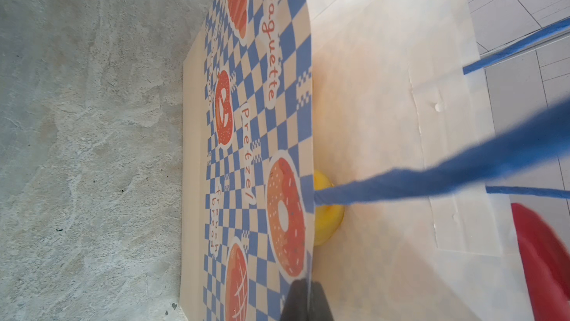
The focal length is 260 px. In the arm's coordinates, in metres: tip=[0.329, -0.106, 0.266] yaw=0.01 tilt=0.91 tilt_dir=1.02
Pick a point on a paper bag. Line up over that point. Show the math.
Paper bag: pixel (299, 61)
Going straight down, the gripper lands at: (262, 270)
Gap right in the picture ≈ -0.007 m, ignoring height (the point only appears right of the landing spot because of the viewpoint)
Gap up in the picture ≈ 0.078 m
Picture right, in the arm's axes = (cos(yaw), sin(yaw)) = (cos(0.01), sin(0.01)) = (1.000, 0.010)
Picture up, in the arm's axes = (-sin(yaw), cos(yaw)) = (-0.010, 1.000)
Move = gap right × picture right + gap up × picture up = -0.007 × (1.000, 0.010) + 0.078 × (-0.010, 1.000) = (-0.008, 0.078) m
Target = tip + move = (0.329, -0.106) + (-0.008, 0.078) = (0.321, -0.028) m
Length of the move = √((-0.008)² + 0.078²) = 0.078 m
Lined up already (within 0.02 m)? 0.078 ≥ 0.02, so no
